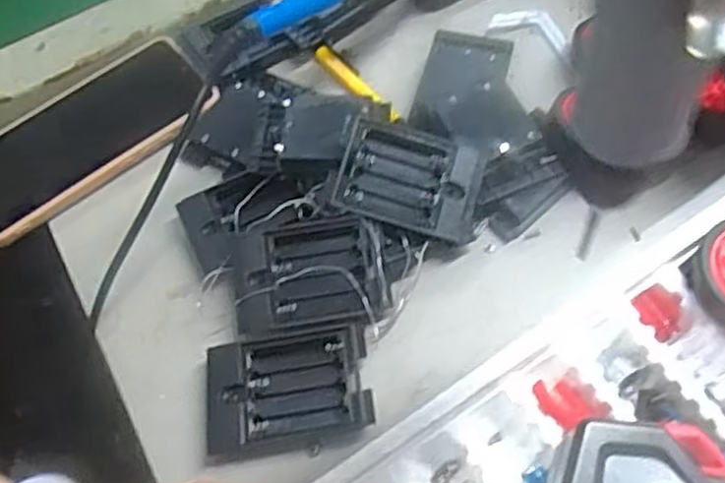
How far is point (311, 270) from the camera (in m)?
0.38
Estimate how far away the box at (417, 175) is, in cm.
40.0
